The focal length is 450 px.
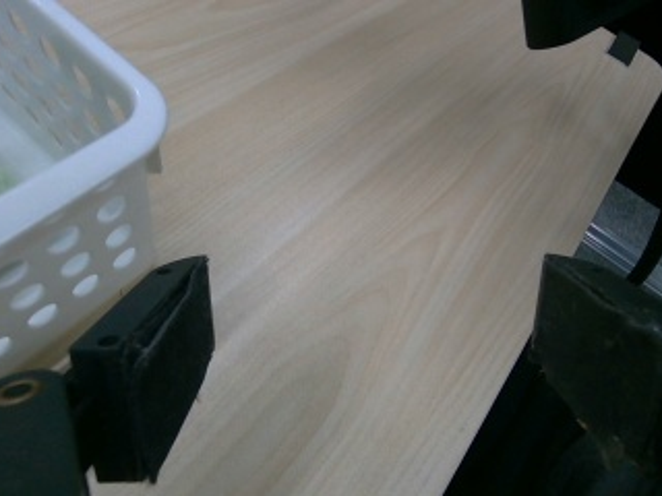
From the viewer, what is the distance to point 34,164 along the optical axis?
18.9 centimetres

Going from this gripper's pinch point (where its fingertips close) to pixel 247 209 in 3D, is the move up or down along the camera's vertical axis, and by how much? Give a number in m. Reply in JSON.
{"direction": "up", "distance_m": 0.025}

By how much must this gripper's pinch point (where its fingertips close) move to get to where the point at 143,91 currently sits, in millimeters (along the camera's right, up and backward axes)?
(-59, 47, -2)

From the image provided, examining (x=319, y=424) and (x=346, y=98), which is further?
(x=346, y=98)

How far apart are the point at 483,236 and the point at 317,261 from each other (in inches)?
3.55

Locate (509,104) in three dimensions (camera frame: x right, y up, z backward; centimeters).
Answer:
(11.9, 9.6, -29.5)

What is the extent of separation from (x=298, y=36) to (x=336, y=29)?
0.093 feet

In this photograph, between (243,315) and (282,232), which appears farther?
(282,232)

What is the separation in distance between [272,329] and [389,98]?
16.4 centimetres

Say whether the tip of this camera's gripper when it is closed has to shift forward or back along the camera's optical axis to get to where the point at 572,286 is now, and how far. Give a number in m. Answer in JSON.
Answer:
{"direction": "back", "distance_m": 0.033}

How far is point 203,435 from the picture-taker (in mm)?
152

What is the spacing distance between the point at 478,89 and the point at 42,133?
25.0 centimetres

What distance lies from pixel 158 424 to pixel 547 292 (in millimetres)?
74

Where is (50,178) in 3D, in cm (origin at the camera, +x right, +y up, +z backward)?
(-5.9, 1.5, -9.5)

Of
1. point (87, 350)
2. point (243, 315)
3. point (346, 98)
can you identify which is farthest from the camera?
point (346, 98)

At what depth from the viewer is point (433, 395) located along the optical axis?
0.179 meters

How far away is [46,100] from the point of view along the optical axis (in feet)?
0.514

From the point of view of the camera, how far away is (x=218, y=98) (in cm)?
23.6

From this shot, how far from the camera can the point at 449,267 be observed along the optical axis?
0.702 feet

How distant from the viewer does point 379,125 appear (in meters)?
0.255

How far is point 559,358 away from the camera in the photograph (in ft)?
0.273

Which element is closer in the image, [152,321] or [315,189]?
[152,321]

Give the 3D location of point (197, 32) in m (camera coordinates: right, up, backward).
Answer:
(-0.077, 0.125, -0.260)

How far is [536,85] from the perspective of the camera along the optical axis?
1.032 feet

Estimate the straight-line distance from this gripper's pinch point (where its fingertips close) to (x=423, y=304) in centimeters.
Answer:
9.3

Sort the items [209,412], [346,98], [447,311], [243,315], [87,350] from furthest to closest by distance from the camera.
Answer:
[346,98], [447,311], [243,315], [209,412], [87,350]

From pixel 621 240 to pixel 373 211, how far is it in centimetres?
126.2
